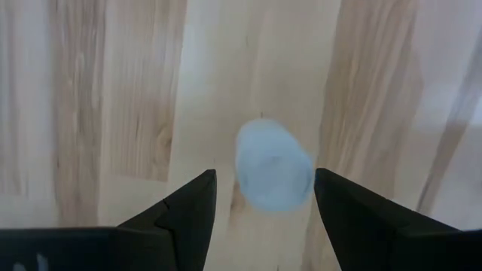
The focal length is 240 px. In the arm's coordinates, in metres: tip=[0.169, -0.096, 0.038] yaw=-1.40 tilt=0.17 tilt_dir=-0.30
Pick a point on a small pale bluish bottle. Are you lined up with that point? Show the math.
Small pale bluish bottle: pixel (275, 172)
Spot straight below the gripper: (265, 180)
Offset right in the picture ≈ 0.002 m
Offset up in the picture ≈ 0.008 m
Picture right, in the arm's axes = (cos(yaw), sin(yaw)) = (cos(-1.40), sin(-1.40)) = (0.170, -0.985)
Picture up, in the arm's axes = (-sin(yaw), cos(yaw)) = (0.985, 0.170)
Move = offset right × picture right + offset up × picture up = 0.002 × (0.170, -0.985) + 0.008 × (0.985, 0.170) = (0.008, -0.001) m
Target = tip + move = (0.169, -0.096) + (0.008, -0.001) = (0.177, -0.097) m
Distance to move = √(0.008² + (-0.001)²) = 0.008 m
Lined up (within 0.02 m)? 0.008 < 0.02, so yes
